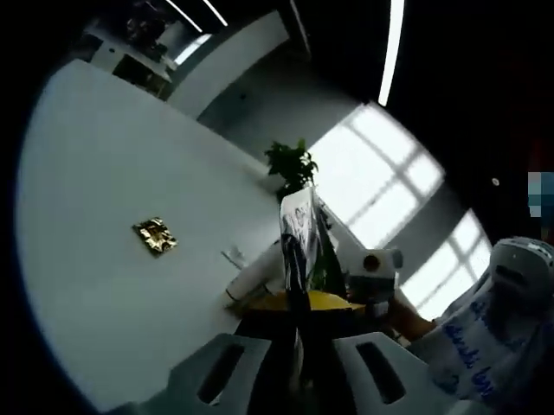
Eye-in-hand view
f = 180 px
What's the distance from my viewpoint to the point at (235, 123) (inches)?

106.9 in.

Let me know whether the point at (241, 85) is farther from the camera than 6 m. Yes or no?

No

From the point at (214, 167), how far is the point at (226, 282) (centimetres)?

Close to 50.3 cm.

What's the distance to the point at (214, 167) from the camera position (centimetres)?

Approximately 64.7 cm.

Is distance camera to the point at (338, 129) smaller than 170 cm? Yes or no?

No

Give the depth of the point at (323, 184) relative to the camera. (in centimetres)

Its depth is about 251.7 cm.

